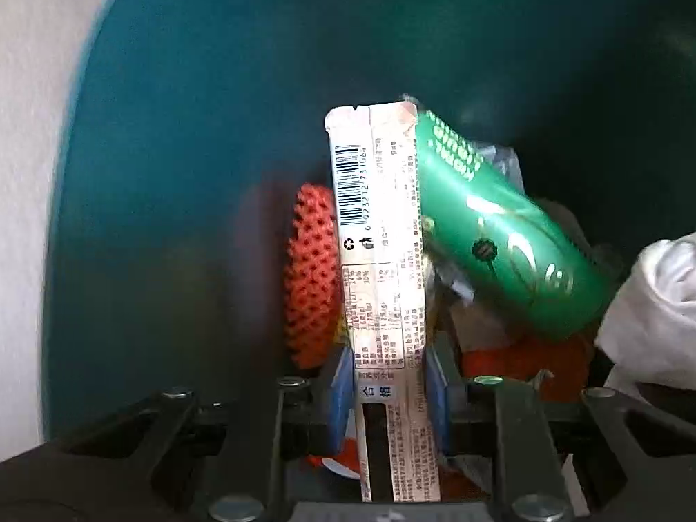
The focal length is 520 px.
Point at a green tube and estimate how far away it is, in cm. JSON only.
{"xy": [514, 254], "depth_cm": 22.3}
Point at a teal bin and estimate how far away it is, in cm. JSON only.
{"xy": [668, 85], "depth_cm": 18.2}
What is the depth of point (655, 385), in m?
0.102
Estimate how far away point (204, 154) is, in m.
0.172
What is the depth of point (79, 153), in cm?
10.8
